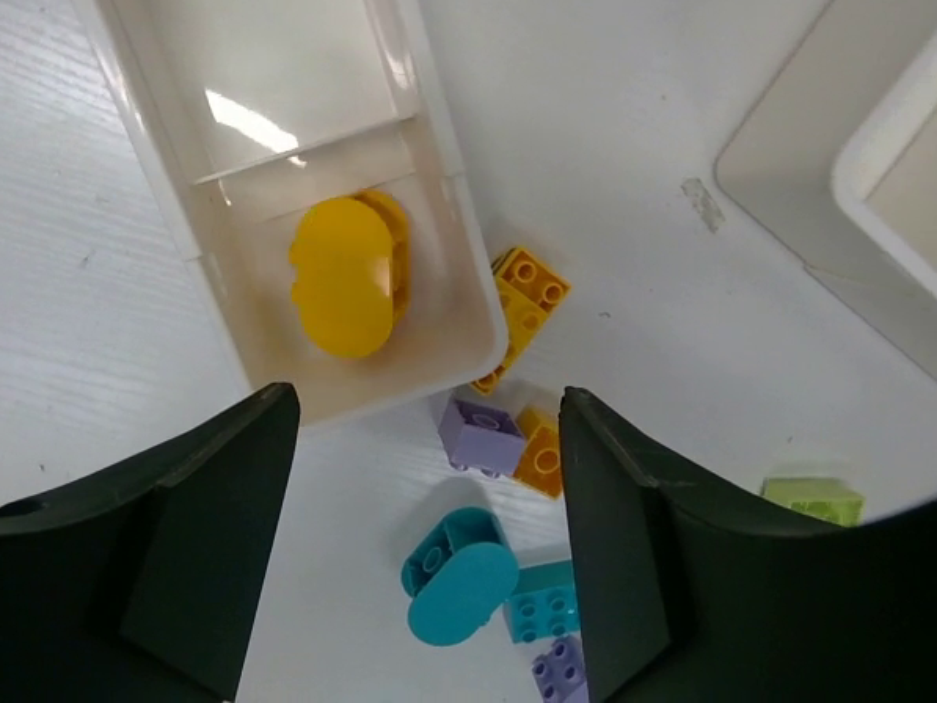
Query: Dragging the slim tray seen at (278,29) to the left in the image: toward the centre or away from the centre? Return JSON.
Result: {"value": "away from the centre"}
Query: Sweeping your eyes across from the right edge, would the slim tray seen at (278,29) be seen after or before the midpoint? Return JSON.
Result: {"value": "after"}
